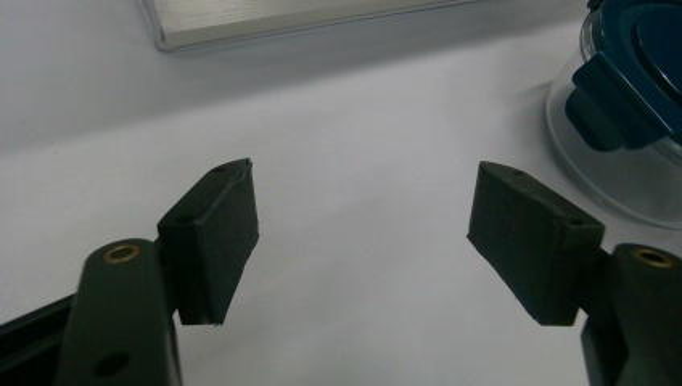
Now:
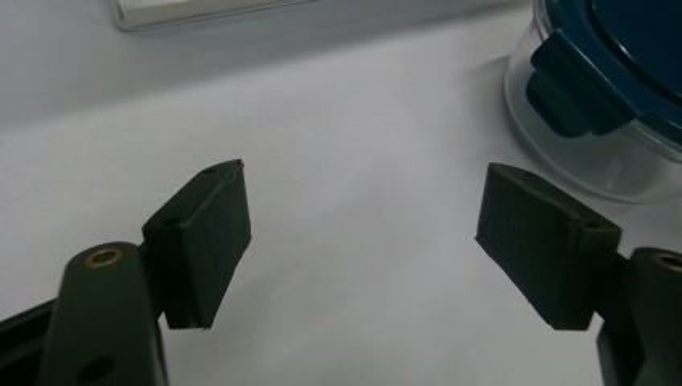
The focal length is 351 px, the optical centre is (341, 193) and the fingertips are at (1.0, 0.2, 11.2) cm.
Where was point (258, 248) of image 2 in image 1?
[269, 250]
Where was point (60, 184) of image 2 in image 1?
[100, 191]
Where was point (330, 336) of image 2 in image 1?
[336, 338]
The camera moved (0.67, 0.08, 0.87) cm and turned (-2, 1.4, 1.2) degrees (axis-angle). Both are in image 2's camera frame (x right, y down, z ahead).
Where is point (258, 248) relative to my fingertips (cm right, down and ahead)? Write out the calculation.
Same point in image 1: (269, 250)
Lens distortion: small
Corrected for the turn = (269, 250) rotated by (2, -1.4, -1.2) degrees = (261, 239)
Disparity in y = 239 − 248 = -9 px, too small to triangulate
Depth ≈ 14.9 cm
Right of the camera = (x − centre x) × depth ÷ focal length = (258 − 341) × 14.9 ÷ 351 = -3.5 cm
Down from the camera = (y − centre y) × depth ÷ focal length = (248 − 193) × 14.9 ÷ 351 = 2.3 cm
From the fingertips = (right, down, depth) − fingertips = (-3.5, 2.3, 14.9) − (1.0, 0.2, 11.2) = (-4.5, 2.1, 3.7) cm
Between the fingers? no
